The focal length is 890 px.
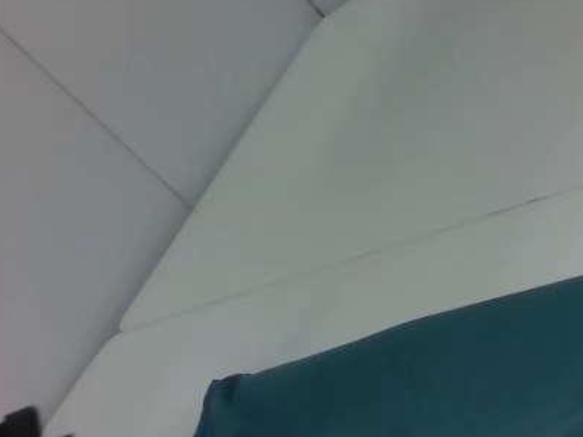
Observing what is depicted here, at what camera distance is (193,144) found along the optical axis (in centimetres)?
120.1

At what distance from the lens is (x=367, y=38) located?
112.3 cm

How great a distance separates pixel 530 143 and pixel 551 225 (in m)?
0.108

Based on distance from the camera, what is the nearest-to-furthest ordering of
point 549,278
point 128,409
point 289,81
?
1. point 549,278
2. point 128,409
3. point 289,81

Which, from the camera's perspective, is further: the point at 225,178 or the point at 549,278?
the point at 225,178

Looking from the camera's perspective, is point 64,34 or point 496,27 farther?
point 64,34

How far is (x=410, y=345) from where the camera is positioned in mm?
530

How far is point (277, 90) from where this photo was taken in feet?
4.184

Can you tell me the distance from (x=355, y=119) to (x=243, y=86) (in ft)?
1.214

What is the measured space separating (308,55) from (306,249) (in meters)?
0.562

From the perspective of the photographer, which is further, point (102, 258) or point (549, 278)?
point (102, 258)

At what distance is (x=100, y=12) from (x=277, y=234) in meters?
0.466

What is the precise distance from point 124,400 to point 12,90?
0.423 m

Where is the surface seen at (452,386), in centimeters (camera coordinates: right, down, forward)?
(8.5, 8.9, 47.0)

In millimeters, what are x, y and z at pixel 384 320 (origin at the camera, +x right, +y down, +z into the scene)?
(64, 69, 603)

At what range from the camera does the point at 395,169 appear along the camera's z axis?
0.770 meters

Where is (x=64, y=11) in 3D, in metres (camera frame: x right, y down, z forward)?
(-0.283, -0.259, 1.127)

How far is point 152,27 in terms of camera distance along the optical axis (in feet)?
3.940

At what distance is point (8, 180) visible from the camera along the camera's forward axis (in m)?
1.036

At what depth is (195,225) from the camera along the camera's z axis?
110.2 cm

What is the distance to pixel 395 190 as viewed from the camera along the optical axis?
0.737 m

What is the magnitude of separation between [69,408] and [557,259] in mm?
620

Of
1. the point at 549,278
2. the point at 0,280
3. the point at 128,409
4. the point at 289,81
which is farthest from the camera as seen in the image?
the point at 289,81
